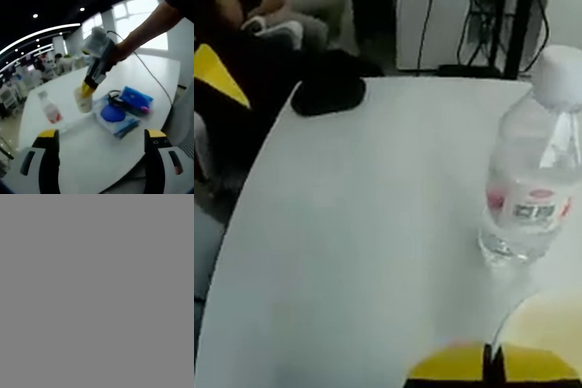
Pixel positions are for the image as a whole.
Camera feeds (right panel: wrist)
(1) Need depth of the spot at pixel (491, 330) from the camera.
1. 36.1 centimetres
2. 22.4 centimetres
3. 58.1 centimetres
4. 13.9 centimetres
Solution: 2.
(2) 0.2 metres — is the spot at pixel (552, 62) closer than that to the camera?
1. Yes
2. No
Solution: 1.
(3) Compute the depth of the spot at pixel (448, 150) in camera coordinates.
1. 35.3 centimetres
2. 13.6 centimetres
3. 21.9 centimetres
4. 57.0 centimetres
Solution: 1.
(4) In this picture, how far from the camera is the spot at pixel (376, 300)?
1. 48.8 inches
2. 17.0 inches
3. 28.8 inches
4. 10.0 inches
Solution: 4.
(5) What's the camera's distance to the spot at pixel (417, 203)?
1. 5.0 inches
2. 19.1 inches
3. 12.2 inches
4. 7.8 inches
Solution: 3.
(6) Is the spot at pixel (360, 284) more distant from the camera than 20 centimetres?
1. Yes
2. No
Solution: 1.
